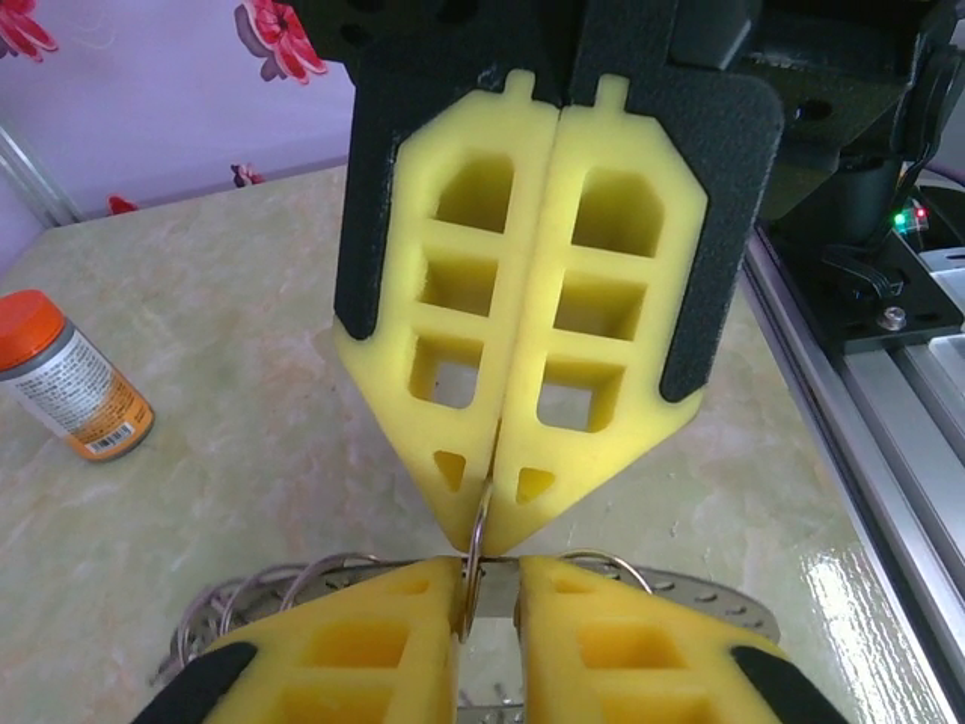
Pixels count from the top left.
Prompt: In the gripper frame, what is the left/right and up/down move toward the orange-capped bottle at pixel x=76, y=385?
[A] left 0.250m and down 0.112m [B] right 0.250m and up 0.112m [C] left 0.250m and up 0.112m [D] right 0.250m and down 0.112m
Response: [A] left 0.250m and down 0.112m

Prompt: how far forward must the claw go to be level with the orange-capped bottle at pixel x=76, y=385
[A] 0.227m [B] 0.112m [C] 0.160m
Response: [A] 0.227m

